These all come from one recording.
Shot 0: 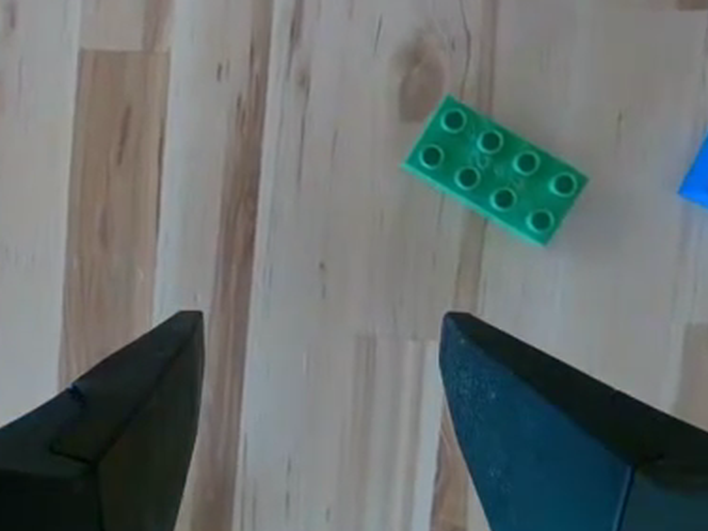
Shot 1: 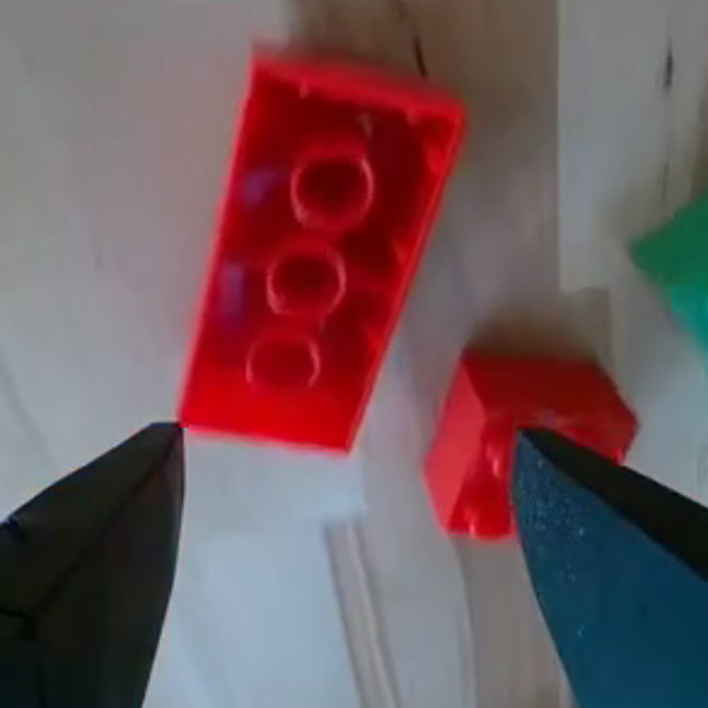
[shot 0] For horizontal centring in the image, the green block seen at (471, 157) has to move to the left.
